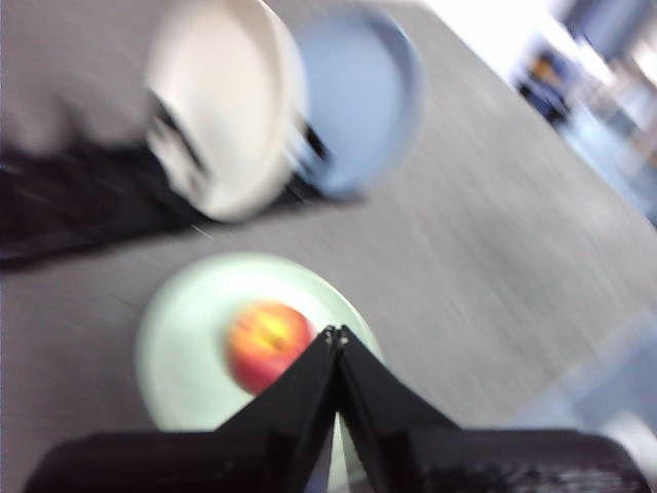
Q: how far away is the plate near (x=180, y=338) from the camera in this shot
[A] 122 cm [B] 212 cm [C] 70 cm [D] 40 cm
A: D
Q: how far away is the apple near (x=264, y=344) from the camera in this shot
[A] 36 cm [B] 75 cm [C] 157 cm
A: A
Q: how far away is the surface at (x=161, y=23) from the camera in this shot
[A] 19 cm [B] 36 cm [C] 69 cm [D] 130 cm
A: C
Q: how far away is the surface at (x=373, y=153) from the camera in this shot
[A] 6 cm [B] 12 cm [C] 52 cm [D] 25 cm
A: C
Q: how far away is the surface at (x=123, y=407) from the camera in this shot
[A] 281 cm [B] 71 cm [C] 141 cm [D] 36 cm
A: D
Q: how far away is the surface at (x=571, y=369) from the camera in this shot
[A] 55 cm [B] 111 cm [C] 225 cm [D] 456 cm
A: A
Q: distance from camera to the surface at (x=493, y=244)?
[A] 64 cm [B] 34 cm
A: A
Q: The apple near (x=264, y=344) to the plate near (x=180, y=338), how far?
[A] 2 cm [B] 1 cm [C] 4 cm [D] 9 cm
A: D
